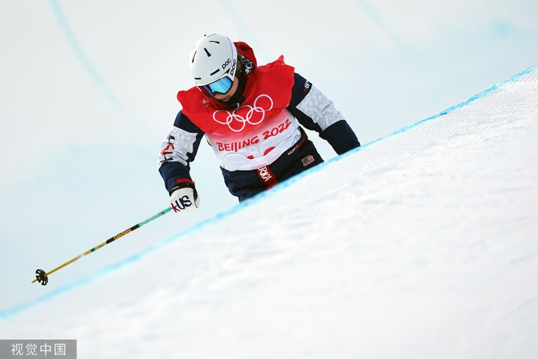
Operator: Pick the nearer of the red competition bib and the ski pole. Answer in JSON.
Robot: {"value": "red competition bib"}
Operator: Pick the nearer of the surface at (233,280) and the blue goggle lens. Answer in JSON.
Robot: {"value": "surface at (233,280)"}
Operator: Pick the nearer of the white ski helmet and the surface at (394,261). Answer in JSON.
Robot: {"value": "surface at (394,261)"}
Operator: Based on this photo, what's the distance between the white ski helmet at pixel (212,59) and the surface at (406,198)? Report lengths in feet. Answer in JSON.
Robot: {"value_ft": 4.6}
Operator: What's the depth of the surface at (336,218) in this frame? Report lengths in feet. Answer in JSON.
Robot: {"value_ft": 6.7}
Operator: Find the distance between the blue goggle lens at pixel (217,86) and the red competition bib at pixel (248,120). Report lengths in feet. Answer in JSON.
Robot: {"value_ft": 0.7}
Operator: From the ski pole at pixel (44,276), how far is the surface at (394,261)? Report lengths in feet. Answer in JSON.
Robot: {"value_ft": 9.2}
Operator: Depth of the surface at (406,198) from the viewer? Report lengths in feet. Answer in JSON.
Robot: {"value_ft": 6.8}
